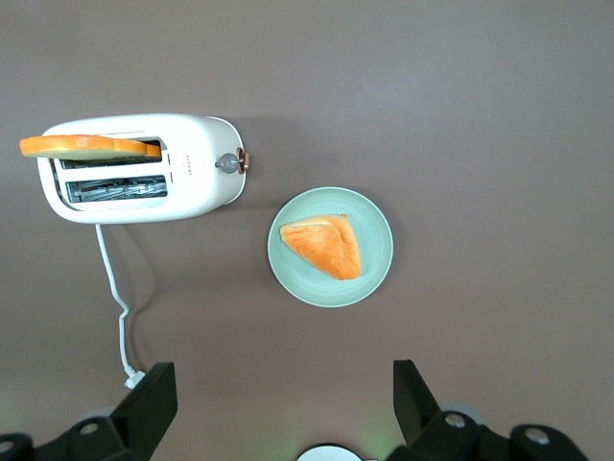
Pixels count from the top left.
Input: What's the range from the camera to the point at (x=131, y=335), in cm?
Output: 66.6 centimeters
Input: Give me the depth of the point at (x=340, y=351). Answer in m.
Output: 0.647 meters
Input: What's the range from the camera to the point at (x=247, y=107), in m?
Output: 0.568 meters
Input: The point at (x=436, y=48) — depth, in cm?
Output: 53.4 centimeters
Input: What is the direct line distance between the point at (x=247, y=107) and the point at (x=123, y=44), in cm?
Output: 21.2 centimeters
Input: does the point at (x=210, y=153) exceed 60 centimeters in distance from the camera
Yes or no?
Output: no
